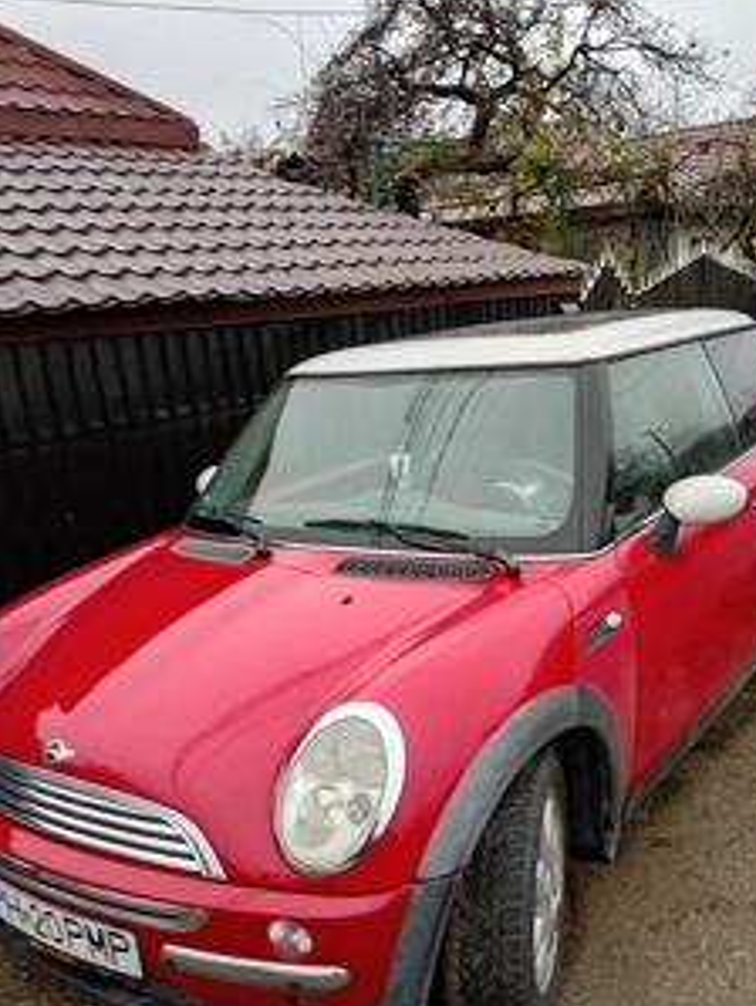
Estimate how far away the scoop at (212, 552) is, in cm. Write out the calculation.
Opposite edges: (172, 545), (253, 556)
Real span ≈ 22.5 cm
Apparent span = √((253 - 172)² + (556 - 545)²) = 82 px
Focal length ≈ 980 px
Distance from the camera = focal length · real span / apparent span = 980 · 22.5 / 82 = 268.9 cm
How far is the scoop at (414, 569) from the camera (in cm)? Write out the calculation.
Opposite edges: (334, 567), (493, 571)
Real span ≈ 37.3 cm
Apparent span = √((493 - 334)² + (571 - 567)²) = 159 px
Distance from the camera = focal length · real span / apparent span = 980 · 37.3 / 159 = 229.9 cm
